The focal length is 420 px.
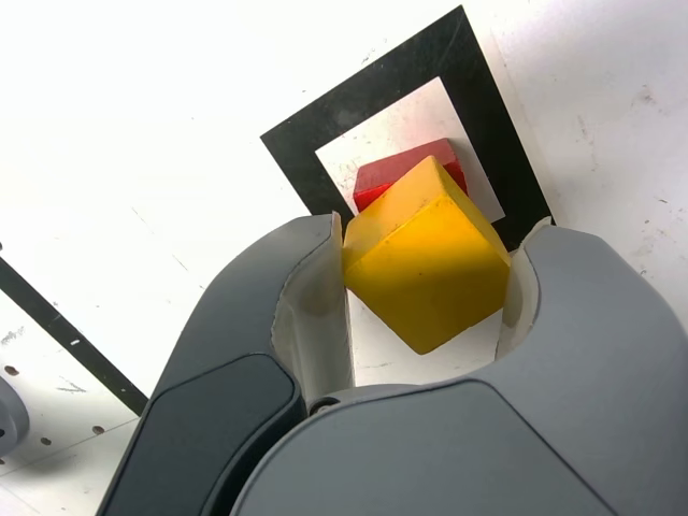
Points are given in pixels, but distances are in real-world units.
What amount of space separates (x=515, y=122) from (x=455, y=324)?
0.10 metres

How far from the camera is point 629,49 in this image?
0.16 m

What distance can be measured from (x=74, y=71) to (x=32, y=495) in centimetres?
35.3

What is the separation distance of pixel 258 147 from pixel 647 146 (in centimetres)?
16.5

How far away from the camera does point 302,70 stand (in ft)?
0.57

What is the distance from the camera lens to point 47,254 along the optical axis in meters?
0.23

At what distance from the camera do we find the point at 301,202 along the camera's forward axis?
0.658 ft

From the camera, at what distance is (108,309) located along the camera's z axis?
0.803 ft

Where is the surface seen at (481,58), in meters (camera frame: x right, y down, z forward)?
(0.055, -0.079, 0.164)

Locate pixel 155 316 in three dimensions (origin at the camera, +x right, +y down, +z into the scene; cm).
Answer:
(-10.8, 3.4, 24.3)

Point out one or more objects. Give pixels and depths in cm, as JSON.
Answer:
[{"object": "yellow cube", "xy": [434, 258], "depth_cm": 11.4}]

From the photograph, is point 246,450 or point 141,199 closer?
point 246,450

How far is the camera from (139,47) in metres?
0.18

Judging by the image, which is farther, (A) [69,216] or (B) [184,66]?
(A) [69,216]

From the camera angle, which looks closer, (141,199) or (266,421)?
(266,421)

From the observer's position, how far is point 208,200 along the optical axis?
20.5 cm

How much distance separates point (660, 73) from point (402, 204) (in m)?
0.12

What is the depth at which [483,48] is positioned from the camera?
0.16m
